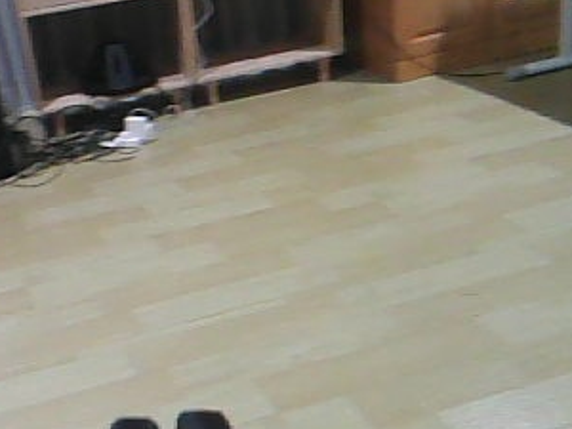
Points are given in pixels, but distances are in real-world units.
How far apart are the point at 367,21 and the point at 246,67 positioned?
49.5 cm

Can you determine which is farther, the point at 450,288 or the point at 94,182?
the point at 94,182

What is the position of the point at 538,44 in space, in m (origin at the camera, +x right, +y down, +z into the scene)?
(0.949, -0.643, 3.792)

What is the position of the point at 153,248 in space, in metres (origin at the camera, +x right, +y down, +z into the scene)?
(-0.340, 0.089, 2.410)

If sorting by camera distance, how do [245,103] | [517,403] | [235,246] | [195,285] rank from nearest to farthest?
[517,403]
[195,285]
[235,246]
[245,103]

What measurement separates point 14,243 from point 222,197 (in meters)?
0.601

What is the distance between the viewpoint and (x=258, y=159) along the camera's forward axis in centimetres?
296.3

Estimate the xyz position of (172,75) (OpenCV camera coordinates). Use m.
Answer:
(-0.421, -0.518, 3.508)

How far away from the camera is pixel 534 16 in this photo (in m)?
3.739

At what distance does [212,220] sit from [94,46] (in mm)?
1341

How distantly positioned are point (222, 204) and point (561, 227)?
2.863ft

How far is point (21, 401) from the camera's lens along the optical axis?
179.9 centimetres

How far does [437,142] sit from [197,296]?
1.122 meters

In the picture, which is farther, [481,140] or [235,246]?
[481,140]

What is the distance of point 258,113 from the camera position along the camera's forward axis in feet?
11.110

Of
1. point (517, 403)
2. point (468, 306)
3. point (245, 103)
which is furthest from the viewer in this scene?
point (245, 103)

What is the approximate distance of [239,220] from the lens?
2.542 meters

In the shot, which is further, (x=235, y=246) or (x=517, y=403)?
(x=235, y=246)

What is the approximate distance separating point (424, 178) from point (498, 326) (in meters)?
0.823

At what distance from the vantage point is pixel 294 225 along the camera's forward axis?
2.473m

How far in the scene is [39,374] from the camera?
1.887 m

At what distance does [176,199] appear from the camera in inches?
106.70

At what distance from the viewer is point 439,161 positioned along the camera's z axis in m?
2.820
